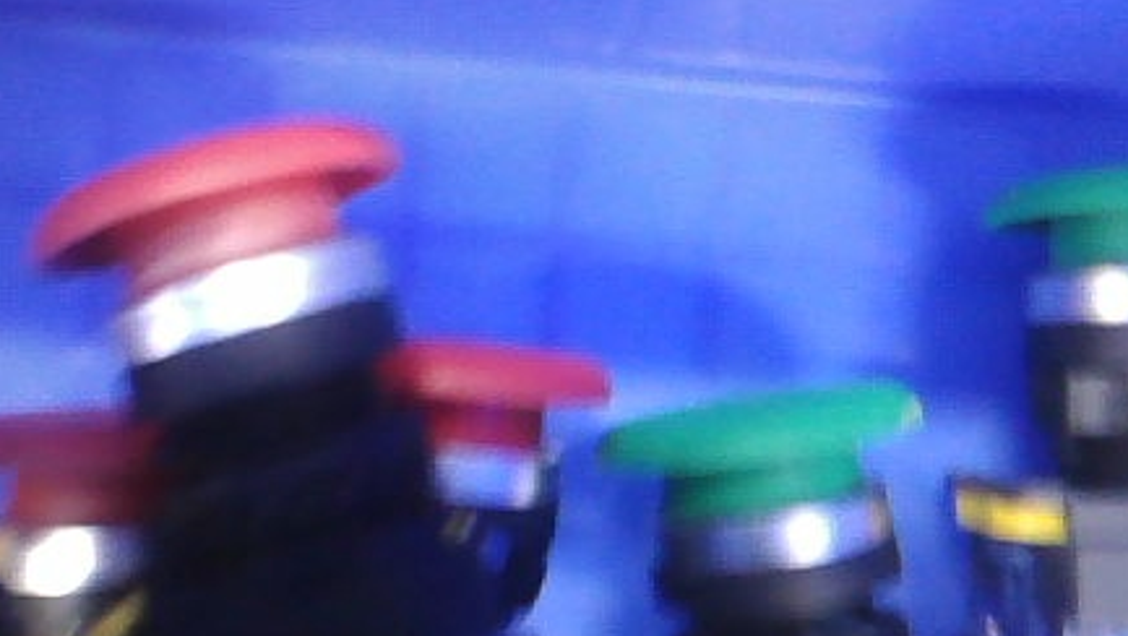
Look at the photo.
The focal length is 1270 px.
1. What's the actual width across the red cap @ [181, 212]?
1.1 cm
2. Depth estimate for the red button @ [84, 467], please.
13.7 cm
3. what length is the red cap @ [181, 212]
3.7 cm
4. Estimate the distance from the camera to the red cap @ [181, 212].
11.7 cm
